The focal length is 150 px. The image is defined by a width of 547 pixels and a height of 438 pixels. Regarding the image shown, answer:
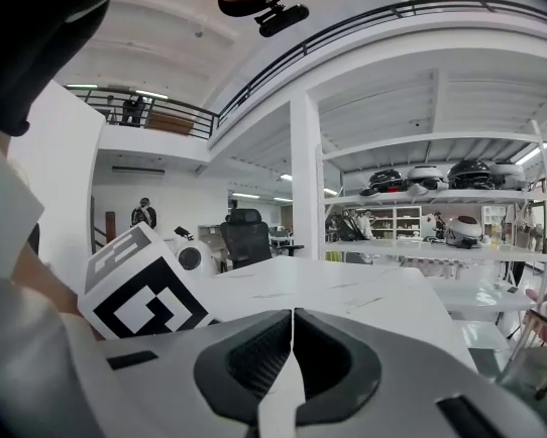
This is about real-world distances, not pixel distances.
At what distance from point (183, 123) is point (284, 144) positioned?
7.727 ft

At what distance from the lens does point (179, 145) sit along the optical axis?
2.750m

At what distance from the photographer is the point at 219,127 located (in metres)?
2.567

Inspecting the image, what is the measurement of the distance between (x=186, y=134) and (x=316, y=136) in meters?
3.120

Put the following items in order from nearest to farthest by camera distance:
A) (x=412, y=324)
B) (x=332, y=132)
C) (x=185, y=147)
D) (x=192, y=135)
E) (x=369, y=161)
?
(x=412, y=324), (x=369, y=161), (x=332, y=132), (x=185, y=147), (x=192, y=135)

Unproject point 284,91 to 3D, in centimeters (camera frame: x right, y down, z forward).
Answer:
(8.3, -150.1, 154.5)

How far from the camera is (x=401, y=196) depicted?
33.34 inches

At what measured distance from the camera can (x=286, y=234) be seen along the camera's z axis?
546.0 centimetres

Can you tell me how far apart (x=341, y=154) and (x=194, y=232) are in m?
4.033

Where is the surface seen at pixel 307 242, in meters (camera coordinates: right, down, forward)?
(0.300, 0.211, 1.332)

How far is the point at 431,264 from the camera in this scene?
4.686ft

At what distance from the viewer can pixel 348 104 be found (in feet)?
5.484

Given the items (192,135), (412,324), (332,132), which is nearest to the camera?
(412,324)

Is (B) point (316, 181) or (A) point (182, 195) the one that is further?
(A) point (182, 195)

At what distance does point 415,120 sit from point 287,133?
82.37 inches

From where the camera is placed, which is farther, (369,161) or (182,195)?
(182,195)

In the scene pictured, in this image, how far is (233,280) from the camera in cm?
49.5

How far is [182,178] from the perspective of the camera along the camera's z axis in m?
3.864

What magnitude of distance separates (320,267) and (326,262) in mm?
80

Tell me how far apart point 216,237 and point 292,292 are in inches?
173.06

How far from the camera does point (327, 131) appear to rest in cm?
236.9

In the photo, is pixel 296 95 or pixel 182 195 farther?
pixel 182 195

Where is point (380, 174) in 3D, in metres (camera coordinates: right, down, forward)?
(0.845, -0.380, 1.038)
